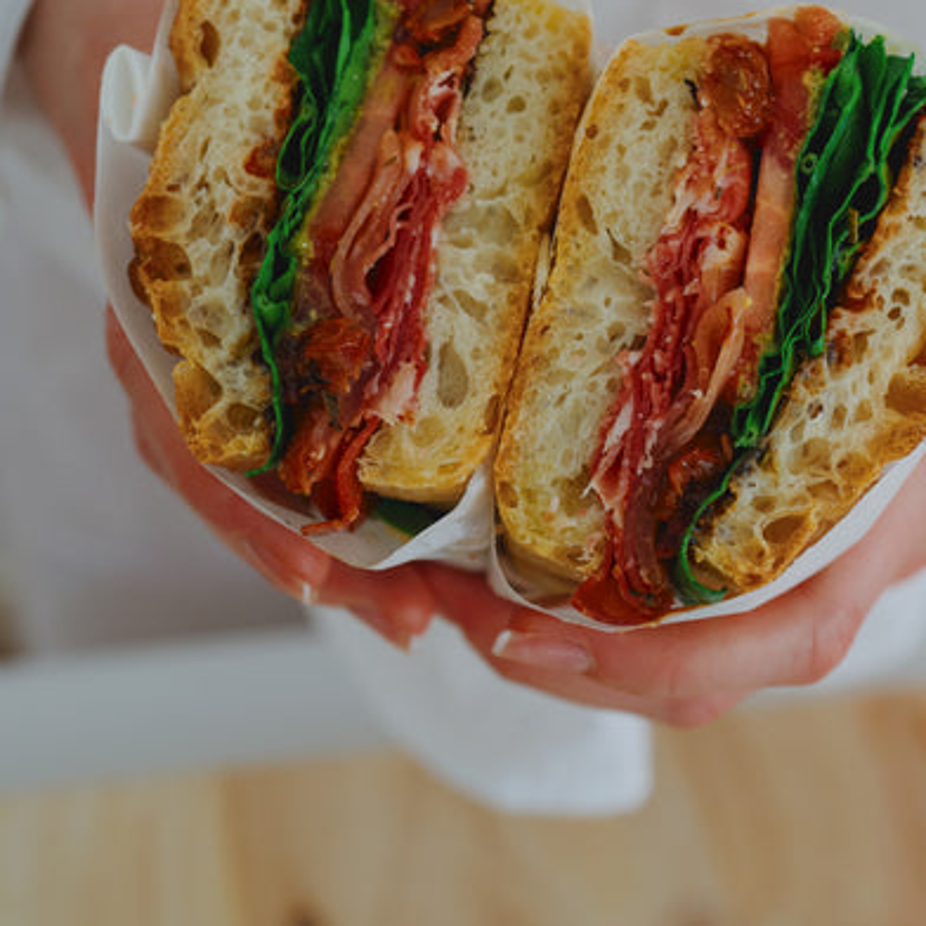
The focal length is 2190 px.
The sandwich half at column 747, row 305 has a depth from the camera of 37.5 cm.
